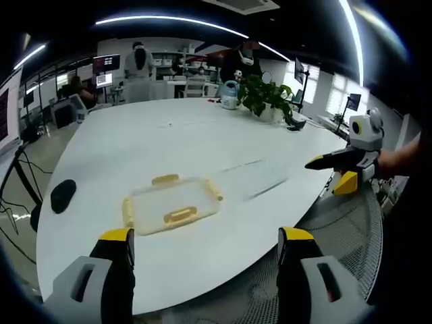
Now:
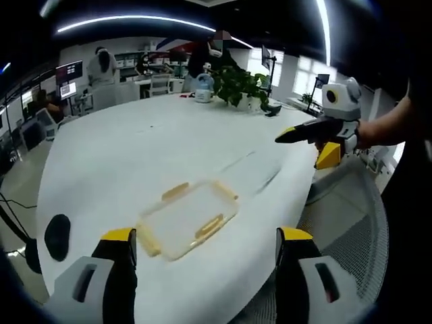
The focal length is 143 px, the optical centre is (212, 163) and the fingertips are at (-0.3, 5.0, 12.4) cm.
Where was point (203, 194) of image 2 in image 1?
[191, 188]
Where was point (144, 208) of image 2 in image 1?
[134, 188]
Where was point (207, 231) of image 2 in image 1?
[177, 218]
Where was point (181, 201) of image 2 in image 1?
[168, 190]
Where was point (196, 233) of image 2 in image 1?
[165, 218]
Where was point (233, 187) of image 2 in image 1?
[222, 189]
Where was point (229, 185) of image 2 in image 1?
[219, 186]
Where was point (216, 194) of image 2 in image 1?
[202, 191]
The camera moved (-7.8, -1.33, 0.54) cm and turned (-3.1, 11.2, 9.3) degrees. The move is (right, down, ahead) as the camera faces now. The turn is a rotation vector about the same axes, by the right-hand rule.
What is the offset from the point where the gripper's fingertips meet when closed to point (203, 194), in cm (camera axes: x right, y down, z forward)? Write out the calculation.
Same point in image 1: (191, 188)
Lens distortion: small
Corrected for the turn = (191, 188) rotated by (3.1, -11.2, -9.3) degrees = (166, 187)
Parallax in x = 166 − 203 = -37 px
Pixels from centre = 166 − 212 = -46 px
Depth = (focal length × move right − pixels from centre × move ahead) ÷ parallax = (143 × (-7.8) − (-46) × 0.54) ÷ (-37) = (-1115.4 − (-24.84)) ÷ (-37) = -1090.56 ÷ (-37) = 29.5 cm
Right of the camera = (x − centre x) × depth ÷ focal length = (203 − 212) × 29.5 ÷ 143 = -1.9 cm
Down from the camera = (y − centre y) × depth ÷ focal length = (194 − 163) × 29.5 ÷ 143 = 6.4 cm
Offset = (right, down, depth) − fingertips = (-1.9, 6.4, 29.5) − (-0.3, 5.0, 12.4) = (-1.6, 1.4, 17.1) cm
Is that point where the fingertips would close? no
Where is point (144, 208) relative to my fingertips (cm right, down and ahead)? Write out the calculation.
Same point in image 1: (134, 188)
Lens distortion: large, but it mostly cancels out here
Corrected for the turn = (134, 188) rotated by (3.1, -11.2, -9.3) degrees = (100, 199)
Parallax in x = 100 − 144 = -44 px
Pixels from centre = 100 − 212 = -112 px
Depth = (focal length × move right − pixels from centre × move ahead) ÷ parallax = (143 × (-7.8) − (-112) × 0.54) ÷ (-44) = (-1115.4 − (-60.48)) ÷ (-44) = -1054.92 ÷ (-44) = 24.0 cm
Right of the camera ≈ -12.8 cm
Down from the camera ≈ 8.6 cm
Offset = (right, down, depth) − fingertips = (-12.8, 8.6, 24.0) − (-0.3, 5.0, 12.4) = (-12.5, 3.6, 11.6) cm
Is that point where the fingertips would close? no
